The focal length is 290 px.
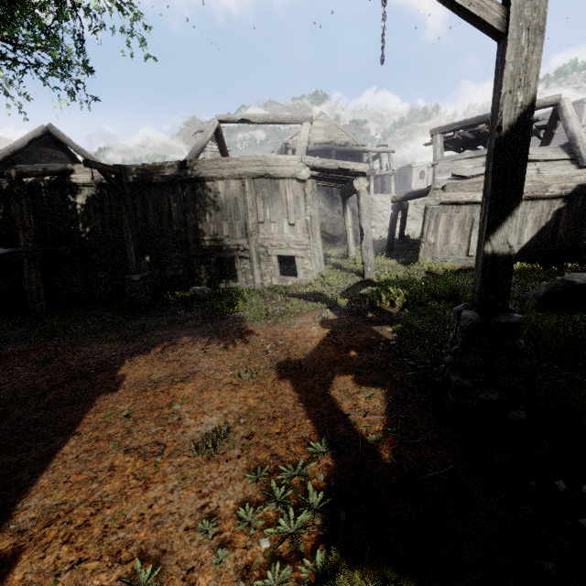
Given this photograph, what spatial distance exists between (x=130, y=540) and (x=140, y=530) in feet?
0.29

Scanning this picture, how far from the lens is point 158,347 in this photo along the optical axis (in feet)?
21.9

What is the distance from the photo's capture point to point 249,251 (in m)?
11.7

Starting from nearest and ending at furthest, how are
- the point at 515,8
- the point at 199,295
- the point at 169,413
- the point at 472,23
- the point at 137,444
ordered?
the point at 515,8 < the point at 472,23 < the point at 137,444 < the point at 169,413 < the point at 199,295

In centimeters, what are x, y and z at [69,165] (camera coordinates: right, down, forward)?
(-883, -504, 1155)

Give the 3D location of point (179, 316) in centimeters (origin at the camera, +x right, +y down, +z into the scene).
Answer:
(-348, 72, 902)

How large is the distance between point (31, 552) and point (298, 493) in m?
2.18

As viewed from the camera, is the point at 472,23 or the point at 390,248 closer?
the point at 472,23

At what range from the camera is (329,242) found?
27.0 m

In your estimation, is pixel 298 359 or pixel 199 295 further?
pixel 199 295

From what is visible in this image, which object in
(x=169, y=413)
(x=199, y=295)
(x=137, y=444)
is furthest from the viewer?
(x=199, y=295)

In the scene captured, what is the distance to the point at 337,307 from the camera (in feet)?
27.1

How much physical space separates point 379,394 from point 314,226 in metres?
8.27

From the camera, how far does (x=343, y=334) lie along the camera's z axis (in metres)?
6.33

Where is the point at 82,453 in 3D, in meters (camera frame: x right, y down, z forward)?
(-2.47, 1.89, 3.44)

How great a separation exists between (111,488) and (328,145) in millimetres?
32066

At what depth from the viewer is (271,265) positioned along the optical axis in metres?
11.8

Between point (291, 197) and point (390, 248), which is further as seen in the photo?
point (390, 248)

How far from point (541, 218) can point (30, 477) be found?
14685 millimetres

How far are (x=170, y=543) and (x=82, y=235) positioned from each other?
42.7 ft

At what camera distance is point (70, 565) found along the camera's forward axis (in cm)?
222

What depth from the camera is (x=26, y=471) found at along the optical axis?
329 cm

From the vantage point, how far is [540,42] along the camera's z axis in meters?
2.58
